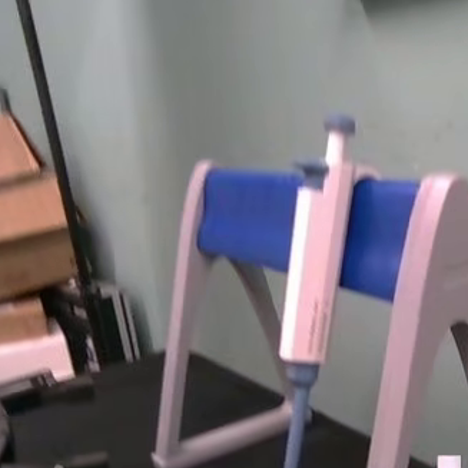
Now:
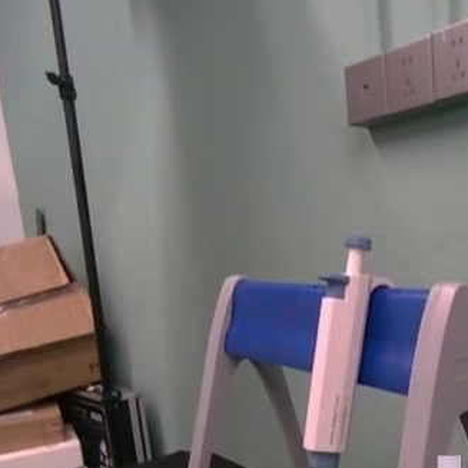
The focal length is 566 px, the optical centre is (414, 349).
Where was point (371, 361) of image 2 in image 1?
[354, 262]
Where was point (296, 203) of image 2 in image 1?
[280, 84]
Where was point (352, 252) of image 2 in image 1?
[333, 135]
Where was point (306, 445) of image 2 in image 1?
[283, 354]
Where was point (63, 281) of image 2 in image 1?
[32, 166]
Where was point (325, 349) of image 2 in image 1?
[302, 249]
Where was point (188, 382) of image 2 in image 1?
[171, 279]
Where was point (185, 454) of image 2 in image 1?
[162, 356]
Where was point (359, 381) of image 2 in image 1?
[341, 284]
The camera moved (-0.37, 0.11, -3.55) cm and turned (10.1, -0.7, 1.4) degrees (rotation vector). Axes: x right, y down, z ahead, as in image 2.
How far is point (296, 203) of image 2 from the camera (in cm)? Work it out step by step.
Match in image 1: (280, 84)
Lens distortion: small
Corrected for the turn = (280, 84) rotated by (-10.1, 0.7, -1.4) degrees = (291, 201)
Disparity in x = 291 − 296 = -5 px, too small to triangulate
Depth ≈ 103.4 cm
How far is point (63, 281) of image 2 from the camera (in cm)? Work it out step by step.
Match in image 1: (32, 166)
Lens distortion: too large to triangulate
Depth ≈ 162.7 cm
